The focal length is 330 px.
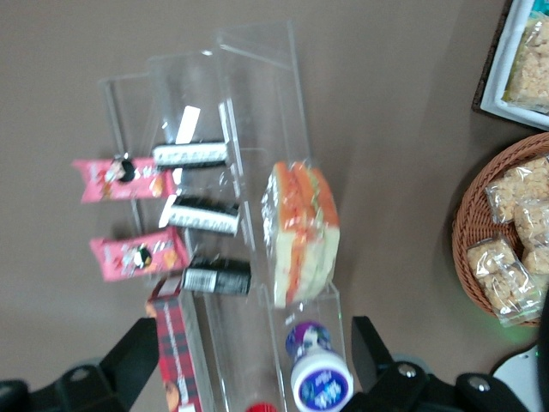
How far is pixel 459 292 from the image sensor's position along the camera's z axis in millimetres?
546

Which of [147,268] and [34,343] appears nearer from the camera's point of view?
[147,268]

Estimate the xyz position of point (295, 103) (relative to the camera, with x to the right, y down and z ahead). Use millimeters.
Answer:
(25, -150, 480)

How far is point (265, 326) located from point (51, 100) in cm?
45.1

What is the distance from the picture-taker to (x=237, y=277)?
36.4cm

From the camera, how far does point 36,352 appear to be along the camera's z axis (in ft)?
1.653

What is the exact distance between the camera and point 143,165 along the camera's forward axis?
1.352 feet

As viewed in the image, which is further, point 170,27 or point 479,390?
point 170,27

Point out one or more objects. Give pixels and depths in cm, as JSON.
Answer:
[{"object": "blue-lidded cup", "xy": [320, 381], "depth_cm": 28.9}, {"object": "sandwich", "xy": [304, 230], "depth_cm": 25.1}]

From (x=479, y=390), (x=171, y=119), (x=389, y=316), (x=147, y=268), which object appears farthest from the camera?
(x=389, y=316)

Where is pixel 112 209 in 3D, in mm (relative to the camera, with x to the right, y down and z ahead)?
(-242, 5, 481)

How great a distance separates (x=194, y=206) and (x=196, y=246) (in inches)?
5.40

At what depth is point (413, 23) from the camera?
0.474 m

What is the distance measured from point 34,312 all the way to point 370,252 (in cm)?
52.2

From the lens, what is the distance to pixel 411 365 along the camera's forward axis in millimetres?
96

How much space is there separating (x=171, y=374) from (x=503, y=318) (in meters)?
0.471

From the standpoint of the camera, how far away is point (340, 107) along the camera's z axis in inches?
19.10

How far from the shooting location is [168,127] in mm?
470
